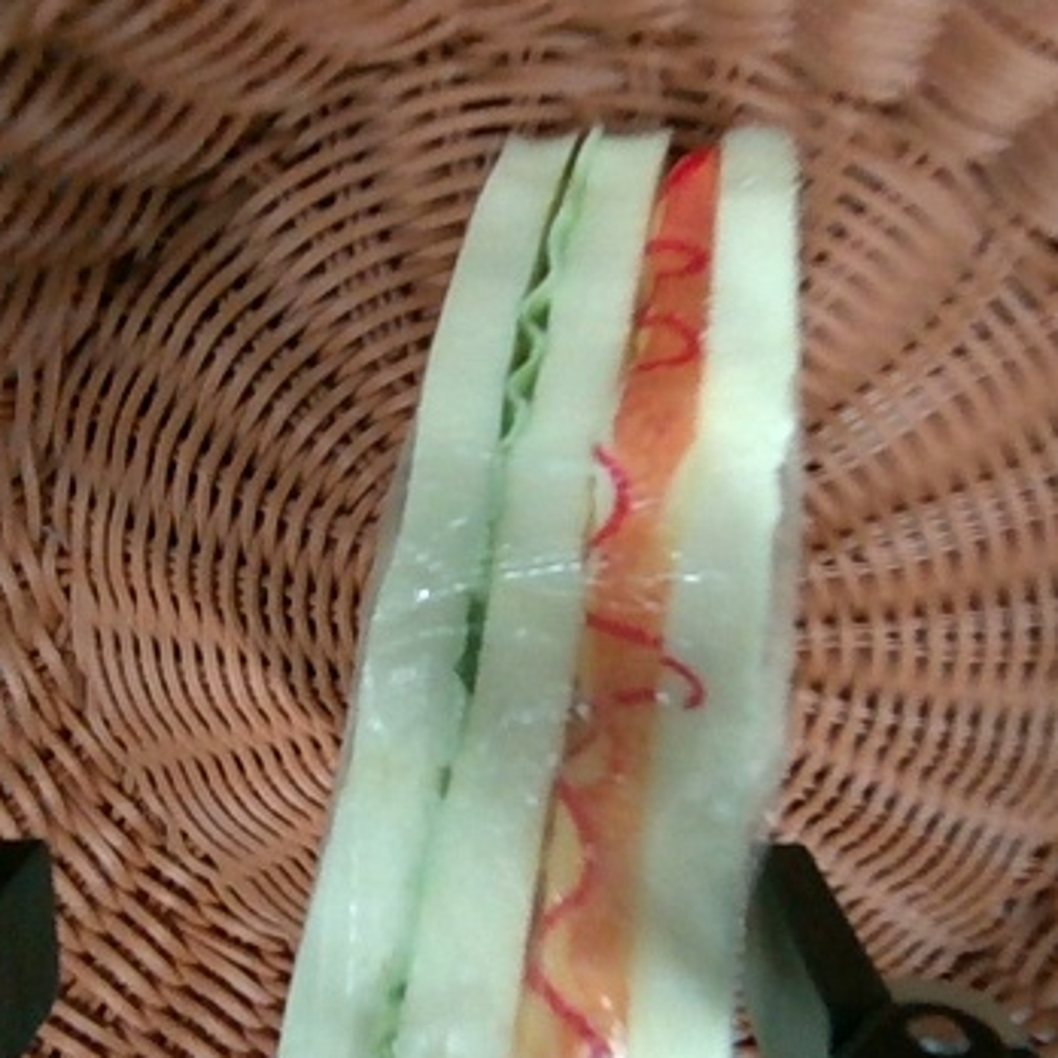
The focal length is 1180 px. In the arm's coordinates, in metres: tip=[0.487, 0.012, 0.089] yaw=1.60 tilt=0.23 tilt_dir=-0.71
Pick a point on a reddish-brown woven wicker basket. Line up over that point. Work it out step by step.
Reddish-brown woven wicker basket: pixel (123, 503)
Spot straight below the gripper: (410, 861)
Offset right in the picture ≈ -0.075 m
Offset up in the picture ≈ 0.022 m
Picture right, in the arm's axes = (cos(yaw), sin(yaw)) = (cos(1.60), sin(1.60)) = (-0.029, 1.000)
Picture up, in the arm's axes = (-sin(yaw), cos(yaw)) = (-1.000, -0.029)
Move = offset right × picture right + offset up × picture up = -0.075 × (-0.029, 1.000) + 0.022 × (-1.000, -0.029) = (-0.020, -0.076) m
Target = tip + move = (0.487, 0.012) + (-0.020, -0.076) = (0.467, -0.064) m
Distance to move = √((-0.020)² + (-0.076)²) = 0.079 m
Lined up to begin with (within 0.02 m)? 0.079 ≥ 0.02, so no
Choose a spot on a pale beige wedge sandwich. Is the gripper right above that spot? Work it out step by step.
Pale beige wedge sandwich: pixel (585, 655)
Spot straight below the gripper: (410, 861)
Offset right in the picture ≈ 0.024 m
Offset up in the picture ≈ 0.034 m
Picture right, in the arm's axes = (cos(yaw), sin(yaw)) = (cos(1.60), sin(1.60)) = (-0.029, 1.000)
Picture up, in the arm's axes = (-sin(yaw), cos(yaw)) = (-1.000, -0.029)
Move = offset right × picture right + offset up × picture up = 0.024 × (-0.029, 1.000) + 0.034 × (-1.000, -0.029) = (-0.035, 0.023) m
Target = tip + move = (0.487, 0.012) + (-0.035, 0.023) = (0.452, 0.035) m
Distance to move = √((-0.035)² + 0.023²) = 0.042 m
Lined up (within 0.02 m)? 0.042 ≥ 0.02, so no
